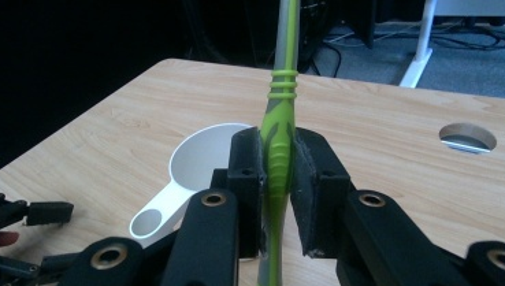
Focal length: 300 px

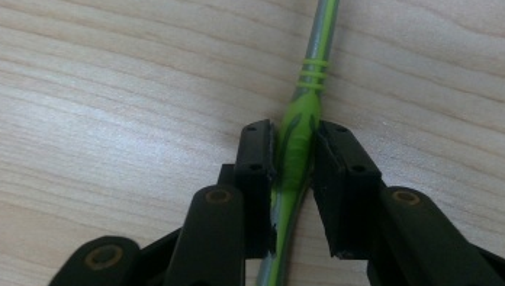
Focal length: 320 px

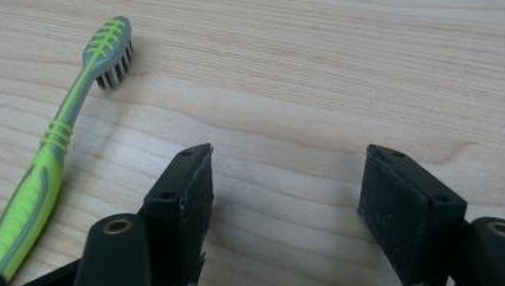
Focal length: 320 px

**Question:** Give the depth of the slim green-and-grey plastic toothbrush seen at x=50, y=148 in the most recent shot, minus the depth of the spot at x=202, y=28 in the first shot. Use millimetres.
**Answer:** -1389 mm

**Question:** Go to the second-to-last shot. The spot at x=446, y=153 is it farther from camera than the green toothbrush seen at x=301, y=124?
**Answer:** yes

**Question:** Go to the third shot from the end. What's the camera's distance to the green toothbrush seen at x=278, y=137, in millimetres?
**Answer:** roughly 95 mm

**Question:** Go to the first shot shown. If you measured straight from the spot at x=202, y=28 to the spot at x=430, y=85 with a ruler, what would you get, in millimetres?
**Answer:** roughly 1128 mm

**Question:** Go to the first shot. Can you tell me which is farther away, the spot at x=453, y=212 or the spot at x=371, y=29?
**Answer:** the spot at x=371, y=29

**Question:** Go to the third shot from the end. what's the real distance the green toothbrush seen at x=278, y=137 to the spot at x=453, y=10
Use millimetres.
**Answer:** roughly 1631 mm

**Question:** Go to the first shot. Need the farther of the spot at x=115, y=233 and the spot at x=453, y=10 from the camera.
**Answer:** the spot at x=453, y=10

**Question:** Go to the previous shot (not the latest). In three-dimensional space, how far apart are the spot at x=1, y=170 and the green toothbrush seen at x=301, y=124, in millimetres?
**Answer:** roughly 115 mm

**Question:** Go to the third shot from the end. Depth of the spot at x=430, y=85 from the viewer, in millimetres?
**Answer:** roughly 1377 mm

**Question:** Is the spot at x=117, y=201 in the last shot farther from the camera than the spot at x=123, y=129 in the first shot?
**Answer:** no

